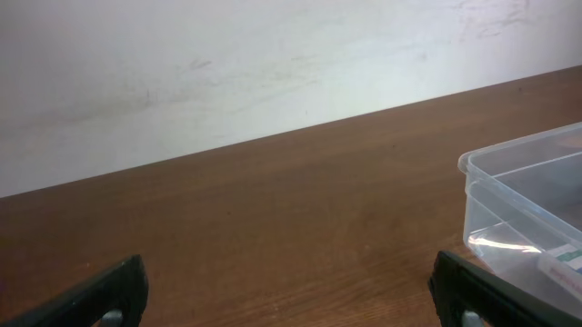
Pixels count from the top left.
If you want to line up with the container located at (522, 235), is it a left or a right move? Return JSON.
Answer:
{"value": "right"}
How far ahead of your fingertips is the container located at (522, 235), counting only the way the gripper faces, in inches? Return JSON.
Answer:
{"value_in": 4}
